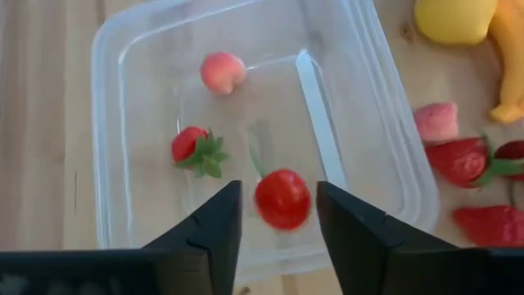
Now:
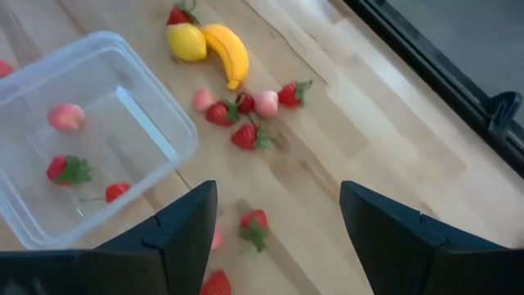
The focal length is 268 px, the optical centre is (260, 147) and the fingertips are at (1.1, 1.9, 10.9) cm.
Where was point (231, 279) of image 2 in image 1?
out of view
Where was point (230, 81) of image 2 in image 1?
[505, 106]
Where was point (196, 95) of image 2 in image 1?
[426, 108]
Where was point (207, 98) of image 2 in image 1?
[452, 125]
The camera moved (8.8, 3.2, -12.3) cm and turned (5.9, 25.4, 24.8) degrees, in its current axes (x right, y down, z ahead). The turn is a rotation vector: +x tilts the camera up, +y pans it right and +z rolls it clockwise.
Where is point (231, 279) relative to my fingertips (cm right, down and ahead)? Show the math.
In image 1: out of view, so can't triangulate
Depth ≈ 28.4 cm
Right of the camera = (x - centre x) · depth / focal length = (231 - 260) · 28.4 / 268 = -3.1 cm
Down from the camera = (y - centre y) · depth / focal length = (279 - 147) · 28.4 / 268 = 14.0 cm
From the fingertips = (right, down, depth) - fingertips = (-3.1, 14.0, 28.4) - (1.1, 1.9, 10.9) = (-4.2, 12.1, 17.5) cm
If I closed now, would that point be between the fingertips? no
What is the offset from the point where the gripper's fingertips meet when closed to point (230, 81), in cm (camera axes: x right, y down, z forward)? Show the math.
In image 1: (505, 106)
Lens distortion: small
With the camera's turn undone = (505, 106) rotated by (-5.9, -25.4, -24.8) degrees = (319, 85)
Shift in x = 319 - 230 = 89 px
Pixels from centre = 319 - 260 = 59 px
Depth = (focal length · move right - pixels from centre · move ahead) / shift = (268 · 8.8 - 59 · (-12.3)) / 89 = (2358.4 - (-725.7)) / 89 = 3084.1 / 89 = 34.7 cm
Right of the camera = (x - centre x) · depth / focal length = (230 - 260) · 34.7 / 268 = -3.9 cm
Down from the camera = (y - centre y) · depth / focal length = (81 - 147) · 34.7 / 268 = -8.5 cm
From the fingertips = (right, down, depth) - fingertips = (-3.9, -8.5, 34.7) - (1.1, 1.9, 10.9) = (-5.0, -10.4, 23.8) cm
If I closed now, would that point be between the fingertips? no
